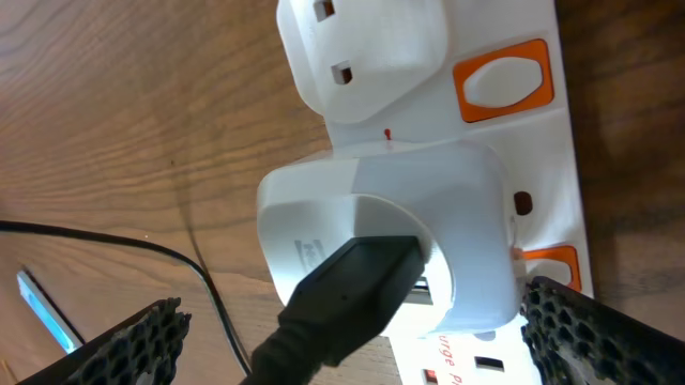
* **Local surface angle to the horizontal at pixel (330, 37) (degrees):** 1 degree
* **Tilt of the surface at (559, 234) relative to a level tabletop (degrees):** 25 degrees
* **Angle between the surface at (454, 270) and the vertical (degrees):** 66 degrees
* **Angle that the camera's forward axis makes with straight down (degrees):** 37 degrees
